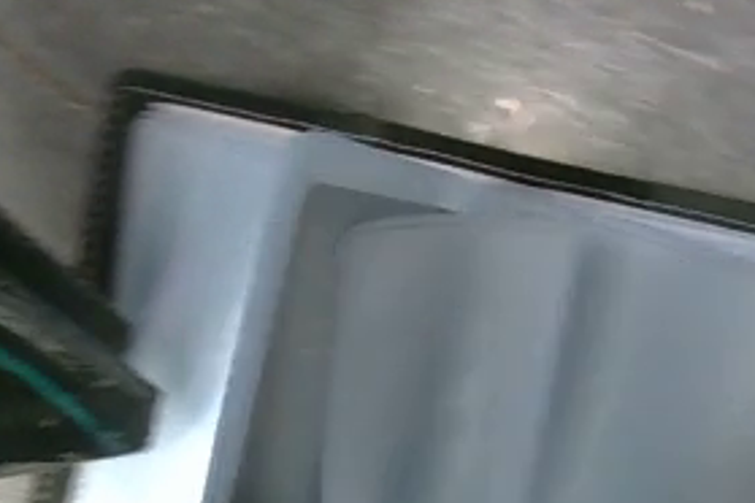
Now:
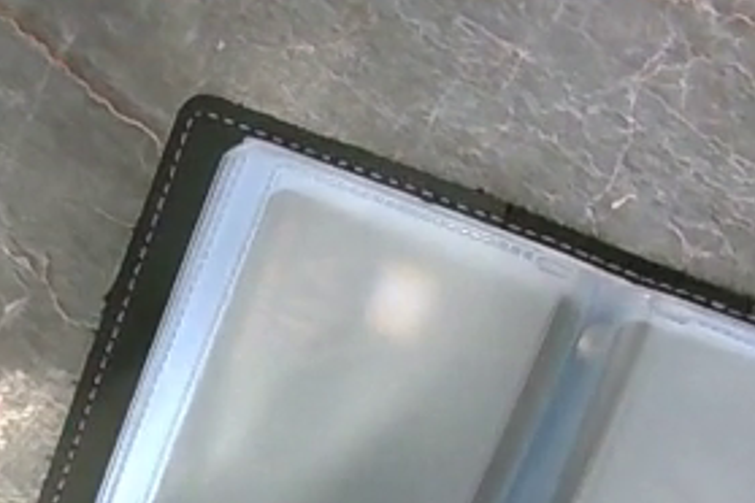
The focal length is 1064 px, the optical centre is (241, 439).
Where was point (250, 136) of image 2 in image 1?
[159, 101]
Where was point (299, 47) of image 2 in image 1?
[201, 9]
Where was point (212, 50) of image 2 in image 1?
[131, 27]
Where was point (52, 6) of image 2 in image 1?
[6, 16]
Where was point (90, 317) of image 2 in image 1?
hidden
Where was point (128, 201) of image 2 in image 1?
[80, 179]
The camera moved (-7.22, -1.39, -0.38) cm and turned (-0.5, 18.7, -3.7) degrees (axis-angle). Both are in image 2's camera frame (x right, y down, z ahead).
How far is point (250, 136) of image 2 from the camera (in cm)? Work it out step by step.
In image 1: (159, 101)
Lens distortion: small
Corrected for the turn = (159, 101) rotated by (0.5, -18.7, 3.7) degrees = (-188, 46)
Shift in x = -188 - 250 = -438 px
Pixels from centre = -188 - 241 = -429 px
Depth = (focal length × move right - pixels from centre × move ahead) / shift = (1064 × (-7.22) - (-429) × (-0.38)) / (-438) = (-7682.08 - 163.02) / (-438) = -7845.1 / (-438) = 17.9 cm
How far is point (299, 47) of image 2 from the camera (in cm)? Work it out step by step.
In image 1: (201, 9)
Lens distortion: small
Corrected for the turn = (201, 9) rotated by (0.5, -18.7, 3.7) degrees = (-134, -44)
Shift in x = -134 - 299 = -433 px
Pixels from centre = -134 - 241 = -375 px
Depth = (focal length × move right - pixels from centre × move ahead) / shift = (1064 × (-7.22) - (-375) × (-0.38)) / (-433) = (-7682.08 - 142.5) / (-433) = -7824.58 / (-433) = 18.1 cm
